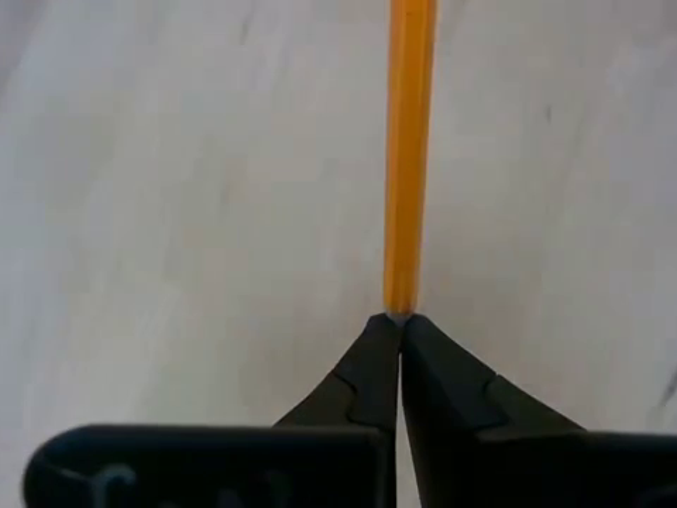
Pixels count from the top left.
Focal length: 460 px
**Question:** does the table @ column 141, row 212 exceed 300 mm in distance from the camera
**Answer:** no

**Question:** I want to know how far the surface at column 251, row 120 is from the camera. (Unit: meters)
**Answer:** 0.149 m

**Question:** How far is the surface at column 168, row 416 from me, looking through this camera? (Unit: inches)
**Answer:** 5.6 in

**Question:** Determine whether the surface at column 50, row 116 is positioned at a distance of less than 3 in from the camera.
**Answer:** no

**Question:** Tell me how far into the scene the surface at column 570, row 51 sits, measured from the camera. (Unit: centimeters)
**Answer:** 13.9 cm

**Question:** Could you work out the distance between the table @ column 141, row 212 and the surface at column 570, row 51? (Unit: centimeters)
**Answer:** 14.5 cm

